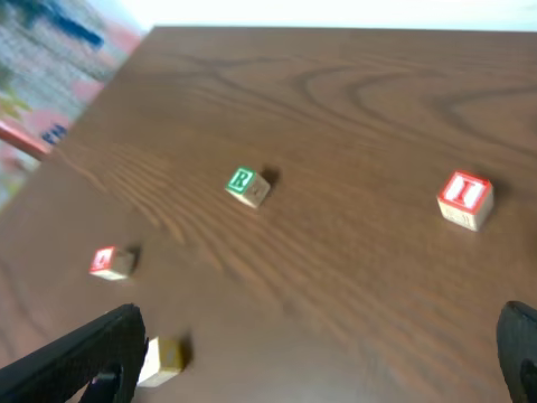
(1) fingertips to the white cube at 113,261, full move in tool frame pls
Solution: left 24.1 centimetres, then down 17.2 centimetres, then forward 28.4 centimetres
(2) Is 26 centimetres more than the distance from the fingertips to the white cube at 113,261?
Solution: no
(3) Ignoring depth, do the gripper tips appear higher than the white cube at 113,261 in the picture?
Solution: no
